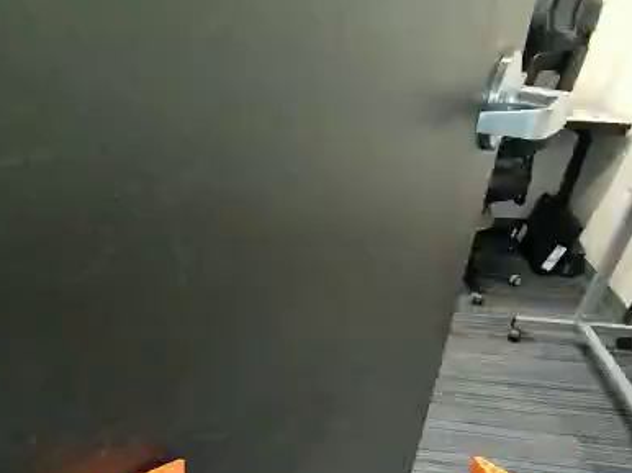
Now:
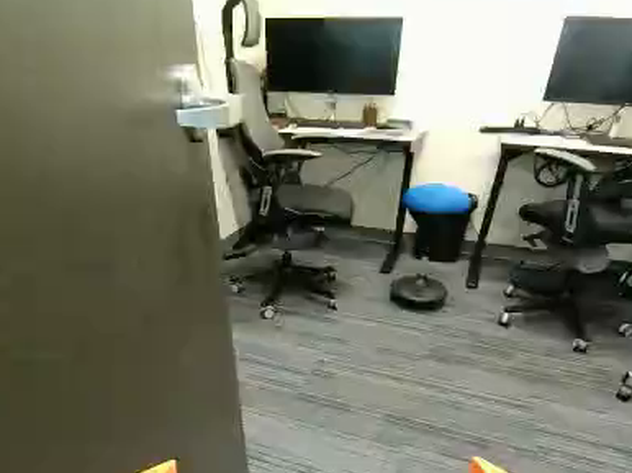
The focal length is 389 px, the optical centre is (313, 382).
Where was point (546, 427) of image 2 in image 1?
[449, 374]
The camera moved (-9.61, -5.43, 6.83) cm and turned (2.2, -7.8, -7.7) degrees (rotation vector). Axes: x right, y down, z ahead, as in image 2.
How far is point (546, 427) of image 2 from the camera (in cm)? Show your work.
Same point in image 1: (449, 374)
Lens distortion: small
Corrected for the turn = (449, 374) rotated by (-2.2, 7.8, 7.7) degrees = (511, 412)
Disparity in x = 511 - 546 = -35 px
Pixels from centre = 511 - 313 = 198 px
Depth = (focal length * move right - pixels from centre * move ahead) / disparity = (389 * (-9.61) - 198 * 6.83) / (-35) = (-3738.29 - 1352.34) / (-35) = -5090.63 / (-35) = 145.4 cm
